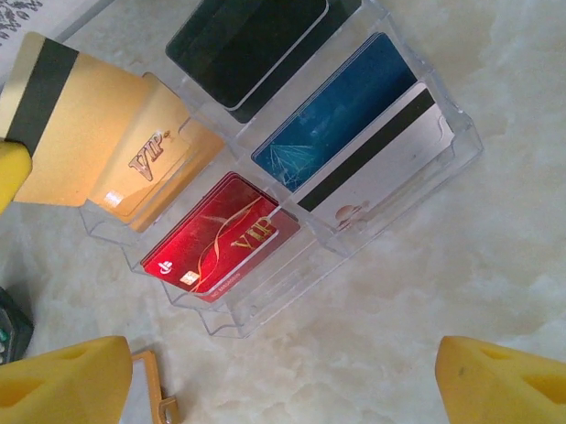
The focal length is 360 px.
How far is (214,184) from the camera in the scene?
0.640 ft

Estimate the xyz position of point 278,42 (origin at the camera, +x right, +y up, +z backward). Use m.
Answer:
(-0.002, 0.084, -0.179)

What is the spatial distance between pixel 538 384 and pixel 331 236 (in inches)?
6.30

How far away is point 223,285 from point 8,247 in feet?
1.378

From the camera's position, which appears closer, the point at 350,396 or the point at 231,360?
the point at 350,396

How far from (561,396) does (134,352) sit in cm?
32.0

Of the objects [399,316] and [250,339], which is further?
[250,339]

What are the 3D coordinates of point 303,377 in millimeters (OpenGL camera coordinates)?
(13, -106, -227)

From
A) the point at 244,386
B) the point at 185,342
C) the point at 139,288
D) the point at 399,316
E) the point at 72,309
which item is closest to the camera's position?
the point at 399,316

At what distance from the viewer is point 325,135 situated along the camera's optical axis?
185 mm

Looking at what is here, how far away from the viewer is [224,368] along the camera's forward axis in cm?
26.0

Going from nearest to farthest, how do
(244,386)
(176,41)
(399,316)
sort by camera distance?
1. (176,41)
2. (399,316)
3. (244,386)

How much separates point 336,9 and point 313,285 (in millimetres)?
158

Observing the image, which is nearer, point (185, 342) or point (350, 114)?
point (350, 114)

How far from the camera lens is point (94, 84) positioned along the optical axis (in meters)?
0.164

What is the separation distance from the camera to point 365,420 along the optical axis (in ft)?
0.662

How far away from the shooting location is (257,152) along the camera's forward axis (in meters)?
0.187

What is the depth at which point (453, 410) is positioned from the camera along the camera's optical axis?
85 millimetres

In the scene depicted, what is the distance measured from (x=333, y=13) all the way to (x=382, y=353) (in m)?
0.183

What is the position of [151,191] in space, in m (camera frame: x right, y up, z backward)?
(-0.079, 0.012, -0.216)

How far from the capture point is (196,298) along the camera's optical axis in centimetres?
26.2

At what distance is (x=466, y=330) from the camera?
18.5 cm

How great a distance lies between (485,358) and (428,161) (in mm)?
149
